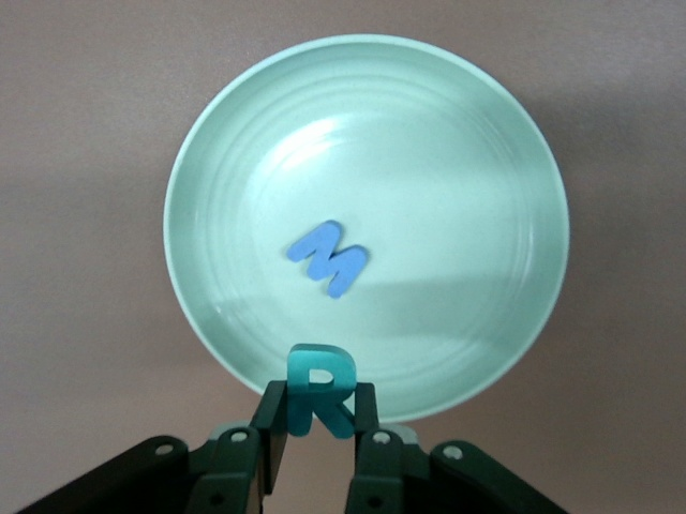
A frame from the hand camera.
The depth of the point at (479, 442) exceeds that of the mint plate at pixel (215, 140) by 6.5 cm.
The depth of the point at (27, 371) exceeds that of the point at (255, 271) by 4.3 cm.
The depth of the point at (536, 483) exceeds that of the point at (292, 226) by 4.8 cm.
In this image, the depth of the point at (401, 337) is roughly 24.2 cm.
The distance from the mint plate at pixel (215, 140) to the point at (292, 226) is 5.8 cm.
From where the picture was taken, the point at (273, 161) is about 21.7 cm away.
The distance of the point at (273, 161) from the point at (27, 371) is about 22.8 cm.
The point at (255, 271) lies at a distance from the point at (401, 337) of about 9.2 cm.
